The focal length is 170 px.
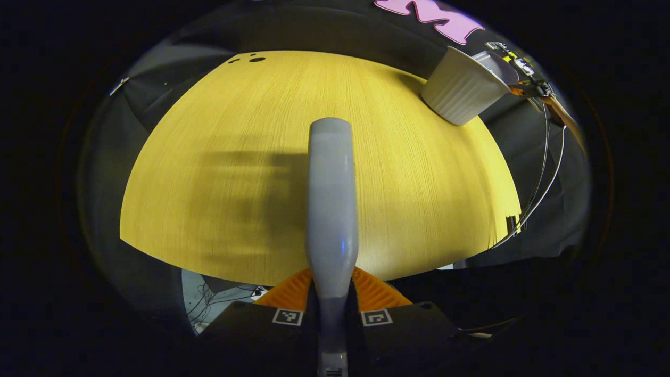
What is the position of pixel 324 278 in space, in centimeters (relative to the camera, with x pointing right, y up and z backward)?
(-0.6, -6.2, -9.0)

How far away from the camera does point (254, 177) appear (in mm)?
180

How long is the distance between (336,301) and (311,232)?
2.14 inches

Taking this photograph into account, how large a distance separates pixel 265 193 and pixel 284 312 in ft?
0.465

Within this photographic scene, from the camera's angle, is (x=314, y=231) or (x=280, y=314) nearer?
(x=280, y=314)

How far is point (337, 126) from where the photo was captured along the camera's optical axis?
0.122 m

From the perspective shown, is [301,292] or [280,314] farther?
[301,292]

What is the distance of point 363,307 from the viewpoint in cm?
7.2

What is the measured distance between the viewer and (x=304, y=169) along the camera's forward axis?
19.2 centimetres

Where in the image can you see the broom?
[331,198]

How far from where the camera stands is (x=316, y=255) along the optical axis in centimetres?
9.3

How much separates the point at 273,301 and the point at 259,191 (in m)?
0.132

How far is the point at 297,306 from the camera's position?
0.072m

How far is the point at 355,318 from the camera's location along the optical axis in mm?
62

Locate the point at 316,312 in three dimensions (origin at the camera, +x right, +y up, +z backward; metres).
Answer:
(-0.010, -0.083, -0.075)

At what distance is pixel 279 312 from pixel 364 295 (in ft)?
0.174

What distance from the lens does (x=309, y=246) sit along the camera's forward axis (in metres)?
0.097

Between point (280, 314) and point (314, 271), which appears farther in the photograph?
point (314, 271)

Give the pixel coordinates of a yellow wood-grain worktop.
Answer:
(408, 172)
